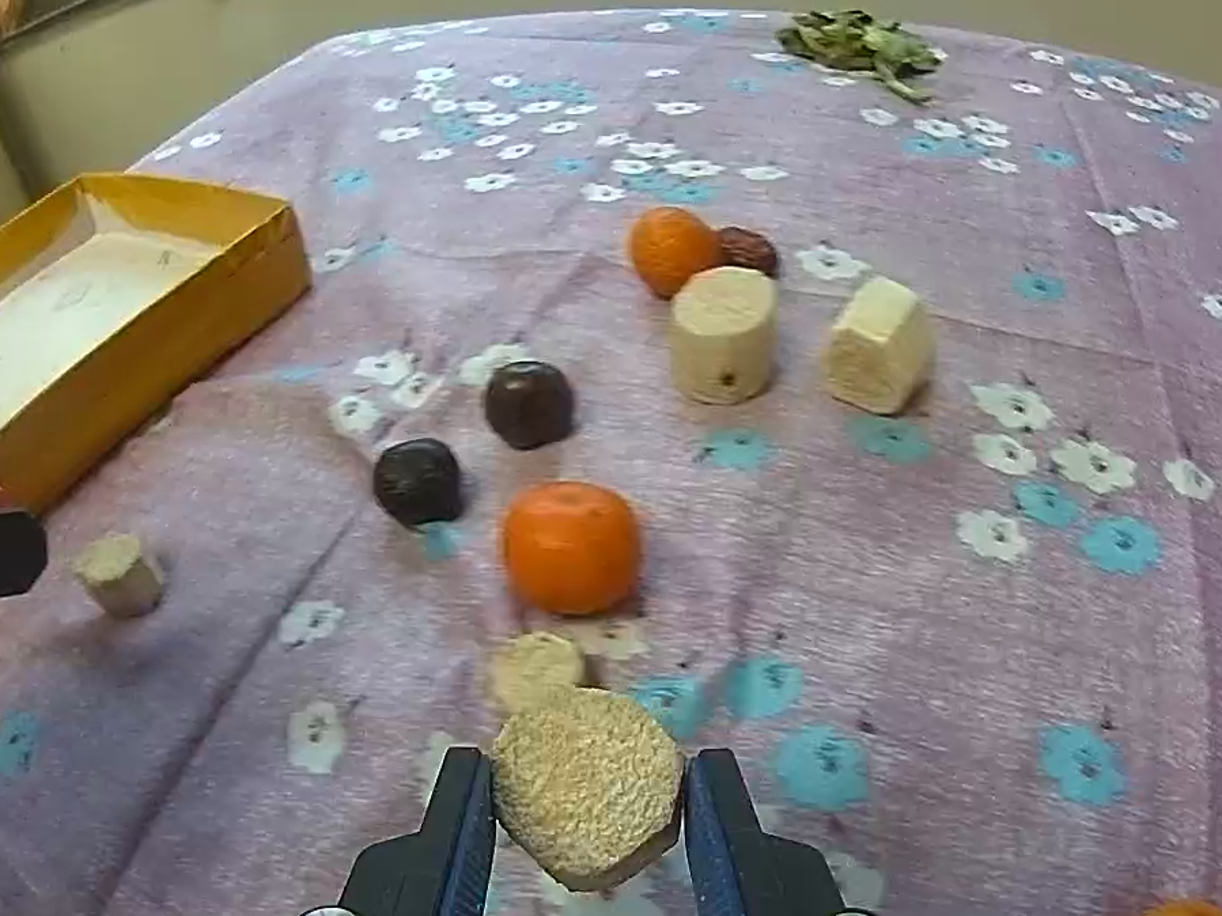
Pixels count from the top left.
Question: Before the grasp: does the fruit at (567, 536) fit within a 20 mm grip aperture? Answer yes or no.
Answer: no

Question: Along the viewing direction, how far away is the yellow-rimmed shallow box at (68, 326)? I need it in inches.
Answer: 14.3

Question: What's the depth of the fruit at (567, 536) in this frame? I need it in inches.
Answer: 7.9

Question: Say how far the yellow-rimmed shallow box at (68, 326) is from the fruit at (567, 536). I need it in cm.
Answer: 32.9

